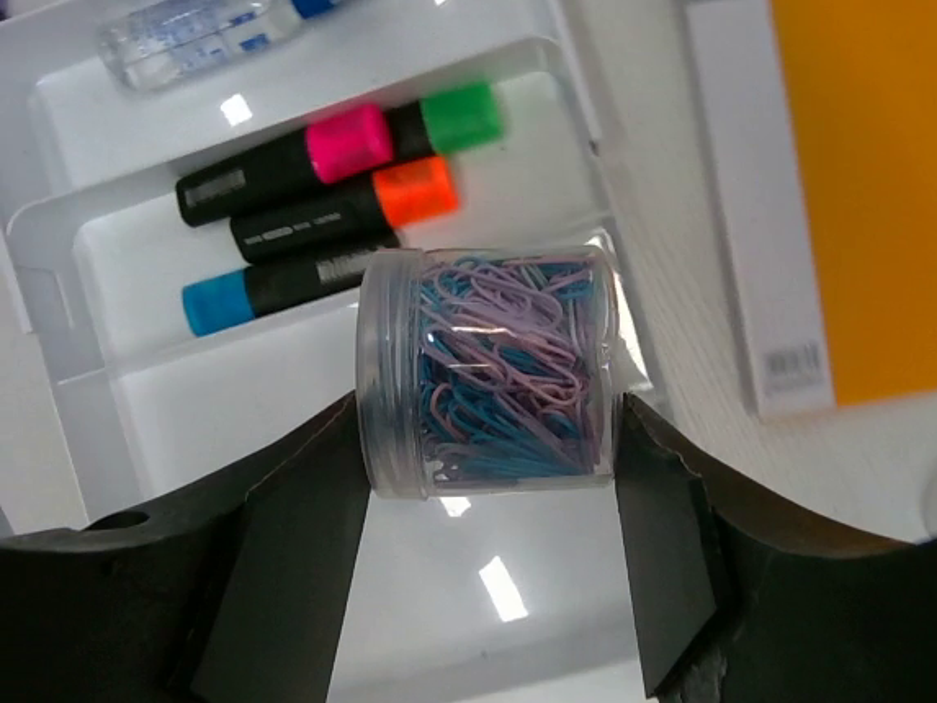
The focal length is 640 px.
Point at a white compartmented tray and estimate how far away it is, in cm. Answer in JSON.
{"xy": [161, 404], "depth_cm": 31.7}
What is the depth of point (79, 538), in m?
0.065
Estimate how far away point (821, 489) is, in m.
0.295
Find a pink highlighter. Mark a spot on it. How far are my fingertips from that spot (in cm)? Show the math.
Where the fingertips would meet: pixel (496, 408), depth ≈ 14.9 cm
Pink highlighter: pixel (344, 146), depth ≈ 27.6 cm
Forward = object depth - fingertip depth = 27.6 - 14.9 = 12.7 cm
Right of the fingertips ≈ -7.1 cm
Down from the fingertips ≈ -9.9 cm
Total distance = √(forward² + right² + down²) = √(12.7² + (-7.1)² + (-9.9)²) = 17.6 cm
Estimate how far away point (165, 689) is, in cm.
6.5
